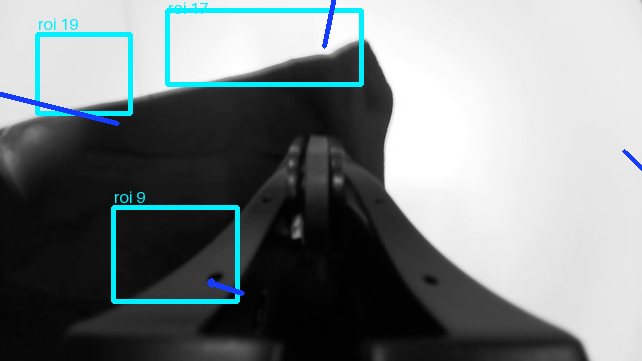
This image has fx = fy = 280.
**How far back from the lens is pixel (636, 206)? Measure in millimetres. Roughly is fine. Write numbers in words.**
one hundred ninety-five millimetres

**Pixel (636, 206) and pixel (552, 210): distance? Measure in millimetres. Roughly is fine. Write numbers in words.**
sixty millimetres

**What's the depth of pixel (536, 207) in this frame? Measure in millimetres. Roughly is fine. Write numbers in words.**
two hundred millimetres

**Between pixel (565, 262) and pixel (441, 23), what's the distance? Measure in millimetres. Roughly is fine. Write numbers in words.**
one hundred ninety-eight millimetres

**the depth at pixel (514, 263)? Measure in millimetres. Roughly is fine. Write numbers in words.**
two hundred millimetres

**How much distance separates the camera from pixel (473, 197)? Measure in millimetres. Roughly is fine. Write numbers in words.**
two hundred millimetres

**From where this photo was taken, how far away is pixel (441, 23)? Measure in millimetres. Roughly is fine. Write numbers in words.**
two hundred millimetres

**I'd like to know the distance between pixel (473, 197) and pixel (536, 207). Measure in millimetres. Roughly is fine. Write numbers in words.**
forty-eight millimetres

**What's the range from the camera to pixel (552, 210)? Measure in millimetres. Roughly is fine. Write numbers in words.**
two hundred millimetres

